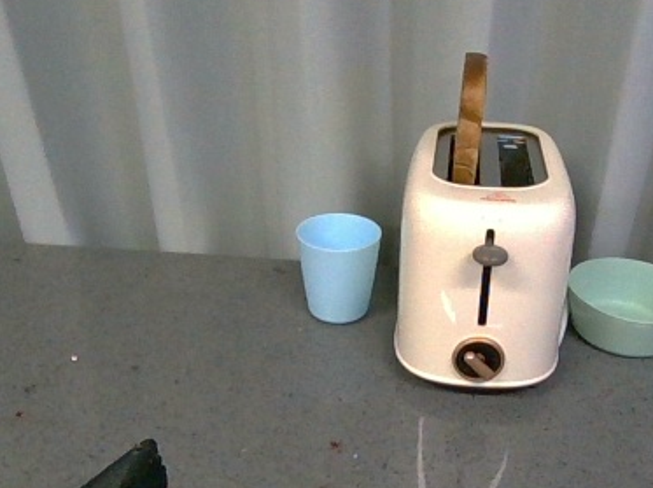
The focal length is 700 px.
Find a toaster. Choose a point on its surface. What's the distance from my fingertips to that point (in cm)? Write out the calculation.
Where the fingertips would meet: pixel (449, 466), depth: about 10.2 cm
Toaster: pixel (484, 244), depth: about 49.0 cm
Ahead = object depth - fingertip depth = 49.0 - 10.2 = 38.8 cm
Right of the fingertips: about 5.8 cm
Down from the fingertips: about -7.4 cm
Distance = sqrt(ahead^2 + right^2 + down^2) = sqrt(38.8^2 + 5.8^2 + (-7.4)^2) = 39.9 cm
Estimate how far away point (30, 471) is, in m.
0.485
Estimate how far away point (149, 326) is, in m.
0.651
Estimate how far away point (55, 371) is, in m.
0.587
